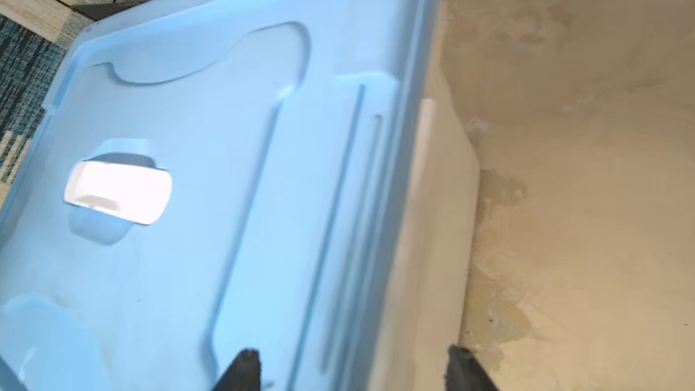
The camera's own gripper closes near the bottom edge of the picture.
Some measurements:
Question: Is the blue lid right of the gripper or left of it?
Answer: That's left.

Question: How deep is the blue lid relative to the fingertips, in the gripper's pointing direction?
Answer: The blue lid is 4.5 inches ahead.

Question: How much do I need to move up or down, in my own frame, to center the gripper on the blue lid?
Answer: Jog 1.1 inches up.

